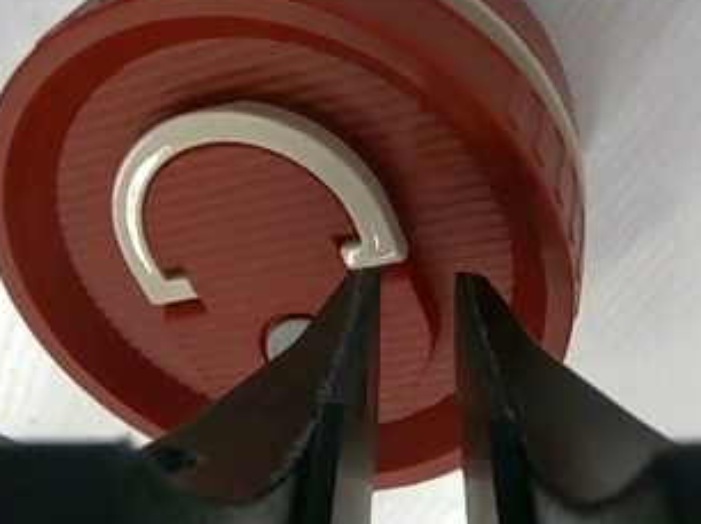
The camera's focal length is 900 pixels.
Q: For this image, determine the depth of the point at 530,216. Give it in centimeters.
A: About 15.4 cm from the camera.
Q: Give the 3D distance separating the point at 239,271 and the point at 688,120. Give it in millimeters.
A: I'd say 109 mm.
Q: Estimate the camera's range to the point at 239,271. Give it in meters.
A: It's roughly 0.176 m from the lens.
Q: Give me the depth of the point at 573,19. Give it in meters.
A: I'd estimate 0.195 m.
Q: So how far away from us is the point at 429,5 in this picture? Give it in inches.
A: 5.7 in from the camera.
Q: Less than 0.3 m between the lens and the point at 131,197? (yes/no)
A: Yes
